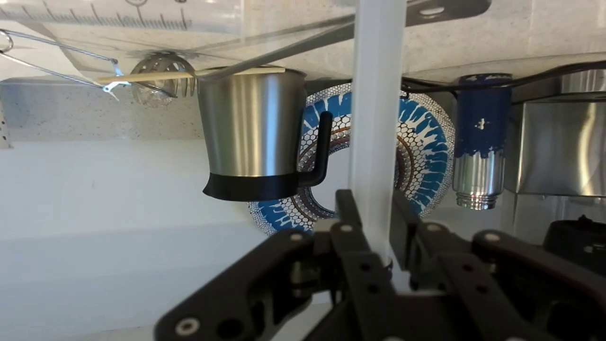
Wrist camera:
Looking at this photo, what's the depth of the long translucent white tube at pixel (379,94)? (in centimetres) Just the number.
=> 15.9
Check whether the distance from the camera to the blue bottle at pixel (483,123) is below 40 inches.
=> yes
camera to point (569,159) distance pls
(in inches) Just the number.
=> 22.1
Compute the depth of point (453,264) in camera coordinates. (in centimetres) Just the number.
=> 9.7
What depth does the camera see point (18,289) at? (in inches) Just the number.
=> 25.8
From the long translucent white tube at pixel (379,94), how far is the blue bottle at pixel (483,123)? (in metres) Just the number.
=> 0.408
